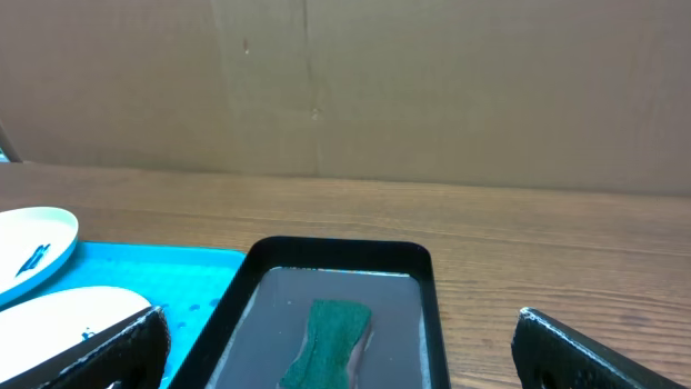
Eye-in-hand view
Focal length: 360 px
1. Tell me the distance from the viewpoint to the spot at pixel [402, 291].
37 centimetres
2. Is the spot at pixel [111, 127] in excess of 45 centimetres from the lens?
yes
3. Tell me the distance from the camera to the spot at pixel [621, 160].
55 centimetres
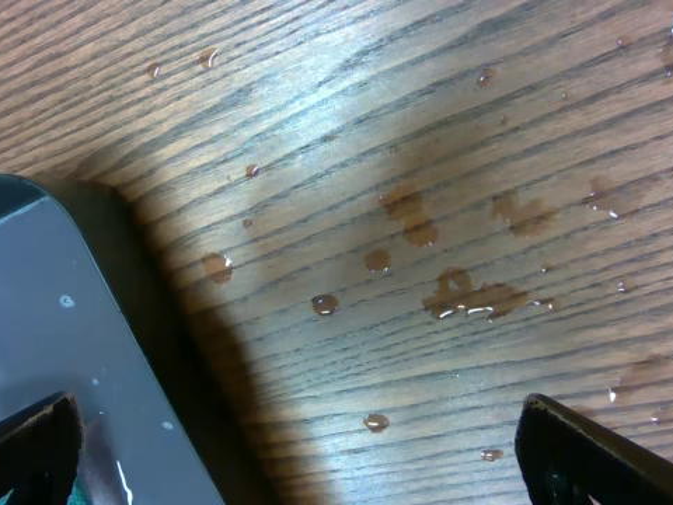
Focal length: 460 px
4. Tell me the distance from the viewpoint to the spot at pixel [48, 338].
18 centimetres
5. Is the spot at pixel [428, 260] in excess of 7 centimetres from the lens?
yes
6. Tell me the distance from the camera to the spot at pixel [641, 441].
18 centimetres
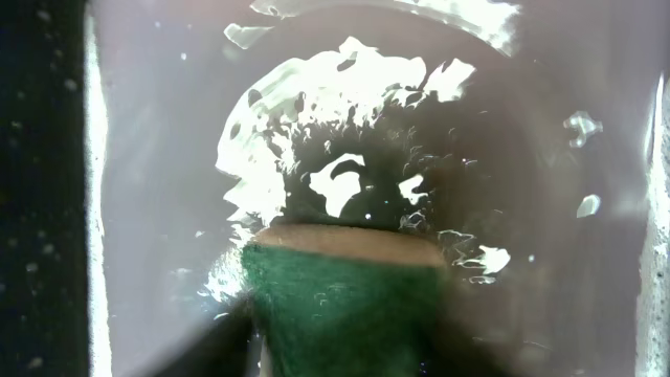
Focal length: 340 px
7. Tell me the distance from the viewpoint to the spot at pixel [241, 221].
11 centimetres
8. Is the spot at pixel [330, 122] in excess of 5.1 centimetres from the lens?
yes
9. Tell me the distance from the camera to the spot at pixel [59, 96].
10 centimetres
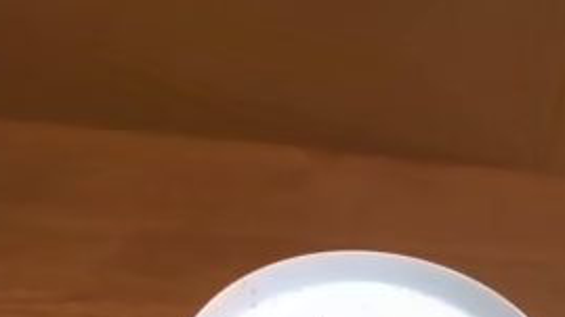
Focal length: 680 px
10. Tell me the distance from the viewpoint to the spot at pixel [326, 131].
62 centimetres
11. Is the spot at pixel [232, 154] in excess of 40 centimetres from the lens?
yes
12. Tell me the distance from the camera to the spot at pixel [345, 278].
37 centimetres
